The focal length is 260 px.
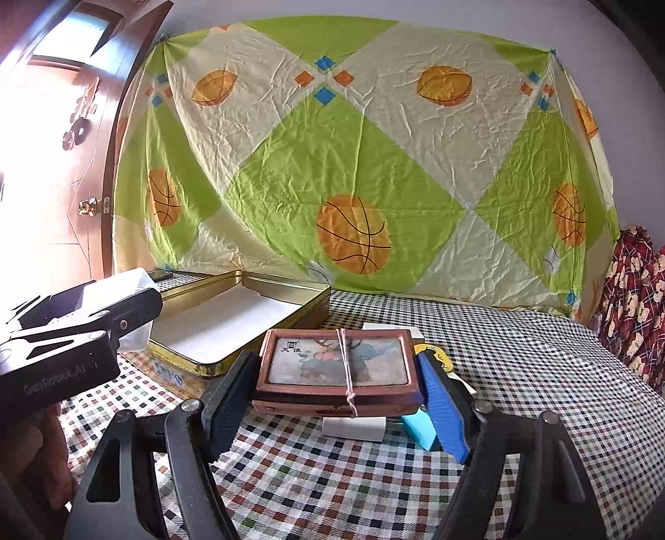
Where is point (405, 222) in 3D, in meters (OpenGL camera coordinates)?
(0.138, 0.127, -0.484)

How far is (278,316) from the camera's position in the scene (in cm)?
38.9

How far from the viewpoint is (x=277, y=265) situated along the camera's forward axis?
22.47 inches

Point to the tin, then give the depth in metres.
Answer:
(199, 365), 0.162 metres

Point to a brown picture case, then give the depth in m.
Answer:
(337, 365), 0.105 m

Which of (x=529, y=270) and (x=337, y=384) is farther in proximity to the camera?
(x=529, y=270)

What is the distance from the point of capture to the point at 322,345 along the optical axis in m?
0.115

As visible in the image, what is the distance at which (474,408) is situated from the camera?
0.066m

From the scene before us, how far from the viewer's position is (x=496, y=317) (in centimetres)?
44.8

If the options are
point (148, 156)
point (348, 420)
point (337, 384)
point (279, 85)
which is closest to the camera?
point (337, 384)

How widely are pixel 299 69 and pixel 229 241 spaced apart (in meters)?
0.448

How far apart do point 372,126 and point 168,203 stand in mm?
532

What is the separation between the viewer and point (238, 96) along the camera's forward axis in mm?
453

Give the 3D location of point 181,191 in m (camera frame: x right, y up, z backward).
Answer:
(-0.393, 0.241, -0.531)

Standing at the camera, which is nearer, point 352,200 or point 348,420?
point 348,420

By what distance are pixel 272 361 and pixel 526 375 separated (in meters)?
0.322

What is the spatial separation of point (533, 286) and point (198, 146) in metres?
0.869

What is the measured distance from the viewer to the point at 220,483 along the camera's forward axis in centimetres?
11.3

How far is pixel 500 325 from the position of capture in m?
0.406
